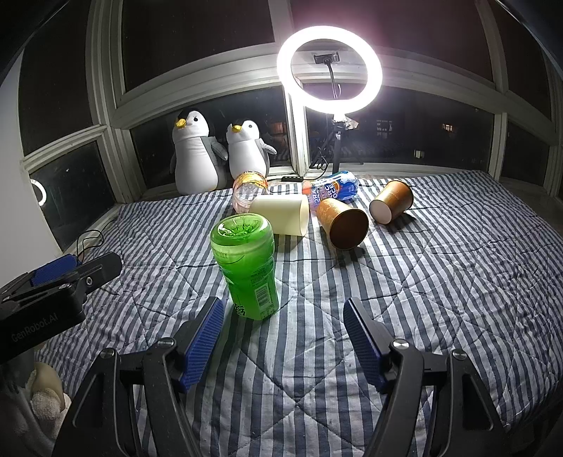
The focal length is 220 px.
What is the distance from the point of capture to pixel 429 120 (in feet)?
1.85

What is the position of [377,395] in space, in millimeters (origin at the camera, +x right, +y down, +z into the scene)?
(94, 152, 161)

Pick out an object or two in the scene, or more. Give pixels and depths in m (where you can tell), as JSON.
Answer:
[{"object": "cream cup", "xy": [282, 214], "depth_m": 0.369}, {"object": "green cup", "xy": [248, 267], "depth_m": 0.212}, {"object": "blue bottle", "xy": [334, 188], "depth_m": 0.449}, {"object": "striped bed", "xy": [440, 281], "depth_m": 0.260}, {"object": "ring light", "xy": [329, 69]}]

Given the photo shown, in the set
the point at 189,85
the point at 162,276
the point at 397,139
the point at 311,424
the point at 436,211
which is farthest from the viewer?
the point at 397,139

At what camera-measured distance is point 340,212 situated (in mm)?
322

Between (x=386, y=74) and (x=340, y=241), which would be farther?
(x=386, y=74)

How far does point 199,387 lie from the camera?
185mm

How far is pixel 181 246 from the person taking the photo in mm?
421

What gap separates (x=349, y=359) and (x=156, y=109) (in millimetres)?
877

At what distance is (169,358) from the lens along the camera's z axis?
0.07 m

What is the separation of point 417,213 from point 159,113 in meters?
0.87

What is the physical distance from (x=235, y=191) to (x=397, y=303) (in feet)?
1.24

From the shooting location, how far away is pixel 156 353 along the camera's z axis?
69mm

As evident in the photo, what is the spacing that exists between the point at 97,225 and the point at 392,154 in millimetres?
1142

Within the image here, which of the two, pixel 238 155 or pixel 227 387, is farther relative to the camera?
pixel 238 155

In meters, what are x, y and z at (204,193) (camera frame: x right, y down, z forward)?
(-0.242, -0.154, 0.627)

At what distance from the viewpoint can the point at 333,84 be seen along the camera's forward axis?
446mm

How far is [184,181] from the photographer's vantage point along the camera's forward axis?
629 mm
